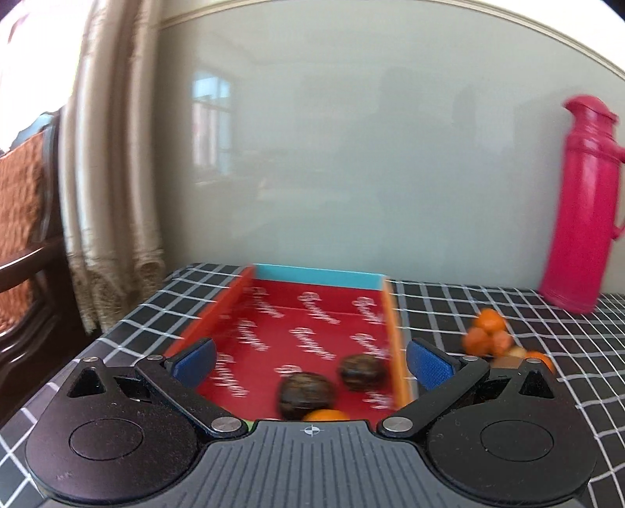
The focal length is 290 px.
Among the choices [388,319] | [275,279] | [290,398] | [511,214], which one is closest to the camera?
[290,398]

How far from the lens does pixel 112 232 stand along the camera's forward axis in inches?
18.38

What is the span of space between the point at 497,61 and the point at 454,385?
578mm

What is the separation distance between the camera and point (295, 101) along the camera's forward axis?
0.454 meters

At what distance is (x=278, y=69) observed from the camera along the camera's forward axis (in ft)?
1.430

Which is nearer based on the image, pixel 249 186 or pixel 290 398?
pixel 290 398

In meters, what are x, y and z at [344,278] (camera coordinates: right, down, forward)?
(0.040, 0.010, 0.360)

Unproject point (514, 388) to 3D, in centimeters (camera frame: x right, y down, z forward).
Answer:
(6.1, 3.6, 6.7)

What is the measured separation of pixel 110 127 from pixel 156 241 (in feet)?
0.829

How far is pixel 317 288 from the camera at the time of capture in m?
0.370

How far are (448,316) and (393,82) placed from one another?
39.0 centimetres

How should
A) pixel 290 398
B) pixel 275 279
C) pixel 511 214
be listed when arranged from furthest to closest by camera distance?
1. pixel 511 214
2. pixel 275 279
3. pixel 290 398

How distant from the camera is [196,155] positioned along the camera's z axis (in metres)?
0.519

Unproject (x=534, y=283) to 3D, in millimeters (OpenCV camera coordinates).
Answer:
(453, 28, 468)

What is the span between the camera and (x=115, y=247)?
1.571 ft

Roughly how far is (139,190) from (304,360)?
44.6cm

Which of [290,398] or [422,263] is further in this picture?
[422,263]

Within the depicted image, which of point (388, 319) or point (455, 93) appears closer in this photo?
point (388, 319)

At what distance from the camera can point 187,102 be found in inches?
19.01

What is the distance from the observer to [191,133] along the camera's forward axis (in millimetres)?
505

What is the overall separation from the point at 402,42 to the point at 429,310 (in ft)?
1.499

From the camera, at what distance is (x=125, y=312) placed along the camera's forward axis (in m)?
0.506

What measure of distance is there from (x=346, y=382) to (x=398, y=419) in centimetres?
18.5
